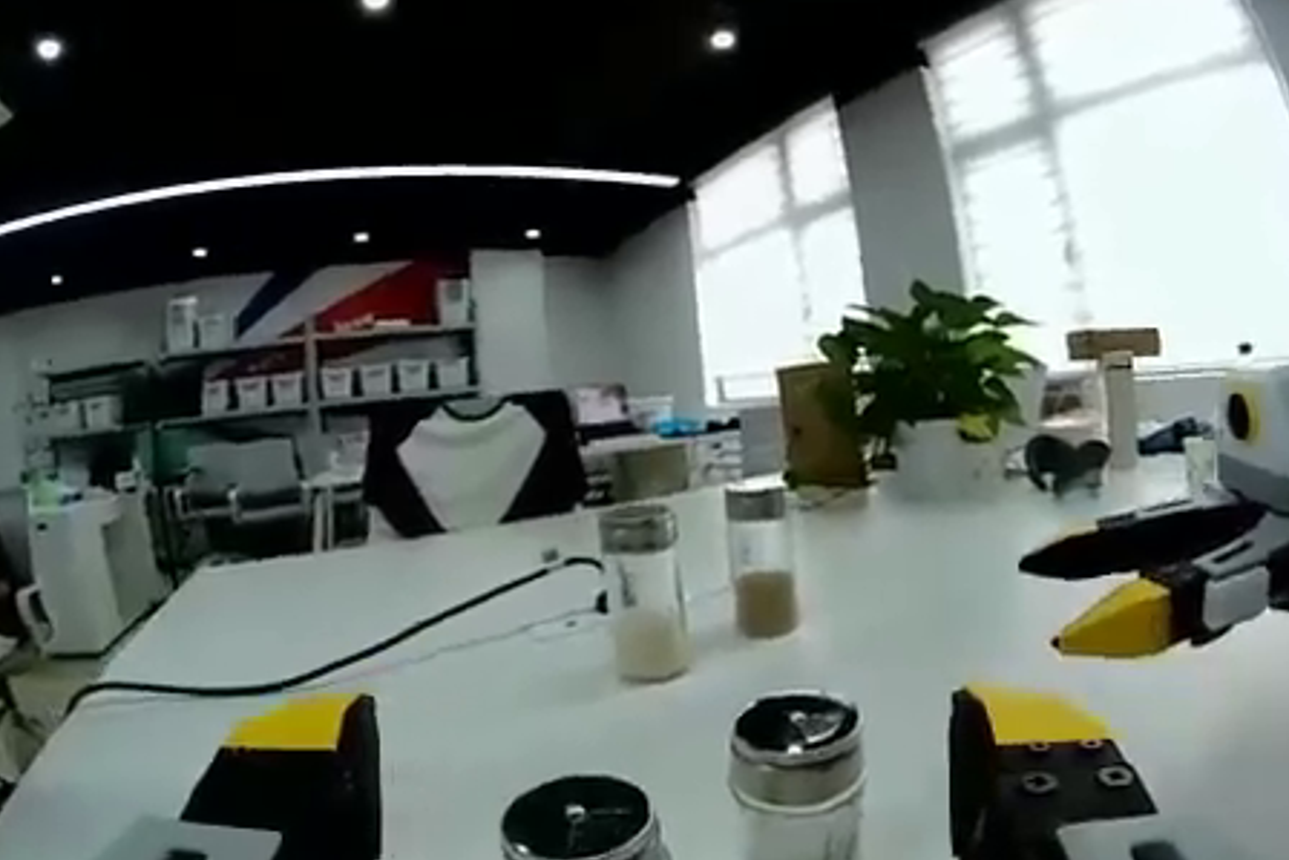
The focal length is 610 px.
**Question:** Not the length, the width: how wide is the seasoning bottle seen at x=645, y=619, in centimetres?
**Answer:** I'd say 5.0 cm.

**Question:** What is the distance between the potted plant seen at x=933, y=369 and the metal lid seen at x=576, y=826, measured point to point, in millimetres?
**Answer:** It comes to 949 mm.

